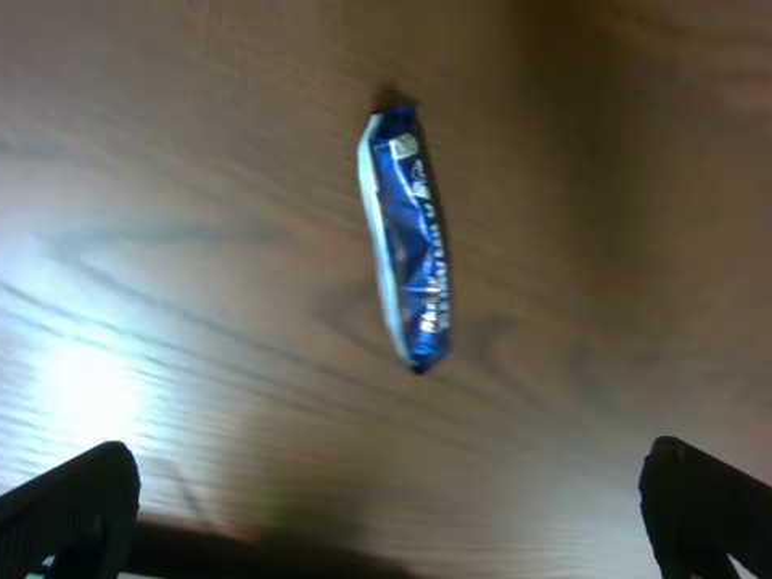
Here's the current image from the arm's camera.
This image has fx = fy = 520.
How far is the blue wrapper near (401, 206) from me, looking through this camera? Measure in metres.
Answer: Somewhere near 0.274m.
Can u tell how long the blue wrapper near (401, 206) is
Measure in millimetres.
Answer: It measures roughly 143mm.
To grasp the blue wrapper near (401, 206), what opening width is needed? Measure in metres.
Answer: 0.039m, roughly.
